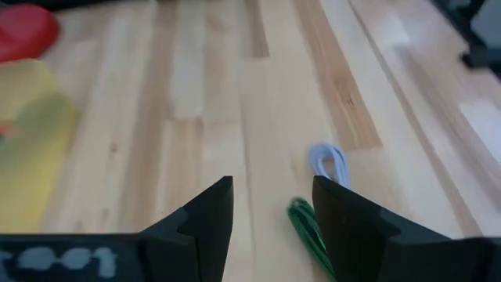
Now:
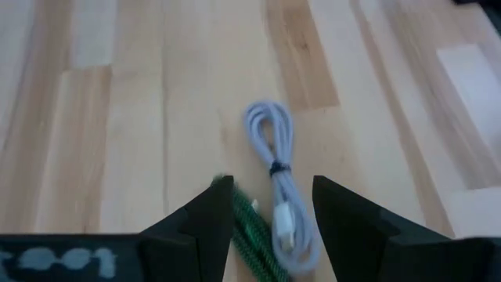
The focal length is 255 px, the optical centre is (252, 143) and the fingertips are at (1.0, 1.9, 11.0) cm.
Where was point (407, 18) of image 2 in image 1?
[430, 79]
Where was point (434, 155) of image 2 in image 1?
[465, 186]
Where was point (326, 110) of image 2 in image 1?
[372, 150]
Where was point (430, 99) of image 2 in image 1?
[456, 141]
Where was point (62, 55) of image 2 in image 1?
[164, 108]
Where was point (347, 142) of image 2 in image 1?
[392, 175]
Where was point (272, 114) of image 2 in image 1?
[331, 153]
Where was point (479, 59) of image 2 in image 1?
[493, 111]
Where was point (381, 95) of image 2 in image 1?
[415, 139]
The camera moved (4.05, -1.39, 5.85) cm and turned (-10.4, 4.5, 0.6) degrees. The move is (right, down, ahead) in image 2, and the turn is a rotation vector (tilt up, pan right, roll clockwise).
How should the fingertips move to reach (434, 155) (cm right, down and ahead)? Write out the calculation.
Same point in image 1: (465, 186)
Lens distortion: small
Without the rotation = (465, 186) rotated by (10.4, -4.5, -0.6) degrees = (431, 136)
Parallax in y = 136 - 155 = -19 px
Pixels from centre = 136 - 143 = -7 px
Depth = (focal length · move down - pixels from centre · move ahead) / parallax = (255 · (-1.39) - (-7) · 5.85) / (-19) = (-354.45 - (-40.95)) / (-19) = -313.5 / (-19) = 16.5 cm
Right of the camera ≈ 12.0 cm
Down from the camera ≈ 0.8 cm
Offset = (right, down, depth) - fingertips = (12.0, 0.8, 16.5) - (1.0, 1.9, 11.0) = (11.0, -1.1, 5.5) cm
Between the fingers? no
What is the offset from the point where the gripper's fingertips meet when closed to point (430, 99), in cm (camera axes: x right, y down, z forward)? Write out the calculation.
Same point in image 1: (456, 141)
Lens distortion: small
Without the rotation = (456, 141) rotated by (10.4, -4.5, -0.6) degrees = (428, 94)
Parallax in y = 94 - 99 = -5 px, too small to triangulate
Estimated depth ≈ 18.8 cm
Right of the camera ≈ 13.3 cm
Down from the camera ≈ -3.3 cm
Offset = (right, down, depth) - fingertips = (13.3, -3.3, 18.8) - (1.0, 1.9, 11.0) = (12.3, -5.2, 7.8) cm
Between the fingers? no
